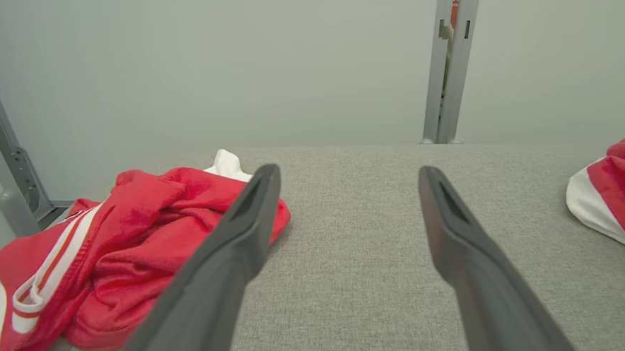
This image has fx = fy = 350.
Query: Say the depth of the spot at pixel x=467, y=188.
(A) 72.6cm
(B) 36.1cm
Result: (B)
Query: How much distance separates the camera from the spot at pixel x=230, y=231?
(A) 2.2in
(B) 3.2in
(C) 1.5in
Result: (B)
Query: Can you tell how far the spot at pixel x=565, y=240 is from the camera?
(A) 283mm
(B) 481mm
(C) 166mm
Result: (A)
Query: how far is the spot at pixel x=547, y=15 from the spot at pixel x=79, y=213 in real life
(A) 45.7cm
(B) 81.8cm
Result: (B)
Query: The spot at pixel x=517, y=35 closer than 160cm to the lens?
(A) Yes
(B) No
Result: (A)
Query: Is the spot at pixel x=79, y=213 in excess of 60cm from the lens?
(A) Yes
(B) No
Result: (B)
